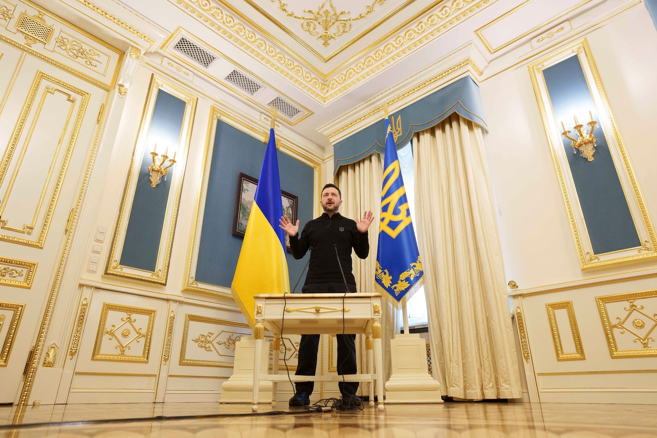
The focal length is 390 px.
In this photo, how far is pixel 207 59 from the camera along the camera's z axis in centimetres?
416

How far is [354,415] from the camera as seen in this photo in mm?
1553

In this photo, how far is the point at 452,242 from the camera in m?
3.63

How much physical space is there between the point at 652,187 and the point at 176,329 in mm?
3990

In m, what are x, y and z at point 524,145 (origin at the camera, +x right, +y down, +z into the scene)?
(1.87, -0.70, 3.68)

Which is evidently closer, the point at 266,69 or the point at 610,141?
the point at 610,141

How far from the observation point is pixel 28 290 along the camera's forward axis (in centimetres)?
275

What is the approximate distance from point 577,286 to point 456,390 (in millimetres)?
1252

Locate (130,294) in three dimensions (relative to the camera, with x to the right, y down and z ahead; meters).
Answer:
(-1.63, 0.63, 3.19)

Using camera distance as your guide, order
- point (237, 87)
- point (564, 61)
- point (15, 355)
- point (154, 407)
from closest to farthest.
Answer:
point (154, 407) < point (15, 355) < point (564, 61) < point (237, 87)

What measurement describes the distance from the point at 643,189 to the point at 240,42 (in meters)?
3.86

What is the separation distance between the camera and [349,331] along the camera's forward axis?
2555mm

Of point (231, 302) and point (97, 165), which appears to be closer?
point (97, 165)

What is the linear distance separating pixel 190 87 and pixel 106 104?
954 millimetres

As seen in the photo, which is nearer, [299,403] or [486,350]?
[299,403]

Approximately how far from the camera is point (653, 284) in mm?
2725

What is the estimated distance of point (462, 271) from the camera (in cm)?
342

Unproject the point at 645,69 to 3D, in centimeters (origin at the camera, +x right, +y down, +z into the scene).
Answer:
(263, -124, 321)

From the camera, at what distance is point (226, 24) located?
3.91m

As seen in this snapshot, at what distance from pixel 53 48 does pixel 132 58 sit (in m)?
0.61

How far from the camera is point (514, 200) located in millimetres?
3600

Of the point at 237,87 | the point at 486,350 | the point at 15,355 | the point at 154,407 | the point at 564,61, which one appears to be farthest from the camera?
the point at 237,87

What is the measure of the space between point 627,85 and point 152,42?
14.1ft
